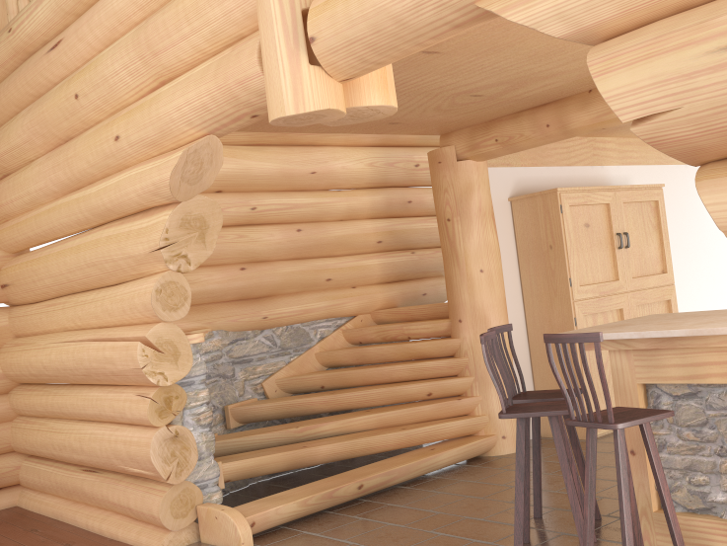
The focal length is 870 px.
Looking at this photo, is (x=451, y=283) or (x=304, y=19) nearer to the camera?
(x=304, y=19)

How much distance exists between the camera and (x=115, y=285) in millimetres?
6827

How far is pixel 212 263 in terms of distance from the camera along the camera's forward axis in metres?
8.02

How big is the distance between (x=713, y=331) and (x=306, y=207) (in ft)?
16.0

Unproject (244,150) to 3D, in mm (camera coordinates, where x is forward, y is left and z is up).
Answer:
(8304, 1136, 1161)

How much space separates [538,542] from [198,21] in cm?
376

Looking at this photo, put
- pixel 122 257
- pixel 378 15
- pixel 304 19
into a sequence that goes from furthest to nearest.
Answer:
1. pixel 122 257
2. pixel 304 19
3. pixel 378 15

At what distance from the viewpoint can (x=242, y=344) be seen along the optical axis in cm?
821

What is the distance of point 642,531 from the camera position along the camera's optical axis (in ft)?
16.7

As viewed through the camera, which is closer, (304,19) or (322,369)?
(304,19)

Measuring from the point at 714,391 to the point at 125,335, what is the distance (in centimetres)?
398

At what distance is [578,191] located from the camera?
8608 mm

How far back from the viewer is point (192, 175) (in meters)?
5.67

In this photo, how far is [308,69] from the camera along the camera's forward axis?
4.43 metres

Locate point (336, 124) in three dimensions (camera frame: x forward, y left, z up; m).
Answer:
(5.08, 0.16, 0.85)

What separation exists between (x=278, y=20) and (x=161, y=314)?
99.5 inches

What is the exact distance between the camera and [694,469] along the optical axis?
487 centimetres

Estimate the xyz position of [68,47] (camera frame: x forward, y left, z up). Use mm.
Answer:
(6783, 2303, 1755)

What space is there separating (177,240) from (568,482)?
9.89 ft

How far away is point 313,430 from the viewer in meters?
7.59

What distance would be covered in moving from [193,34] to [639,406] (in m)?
3.41

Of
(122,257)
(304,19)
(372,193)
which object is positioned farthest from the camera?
(372,193)

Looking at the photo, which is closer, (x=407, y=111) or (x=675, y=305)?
(x=407, y=111)
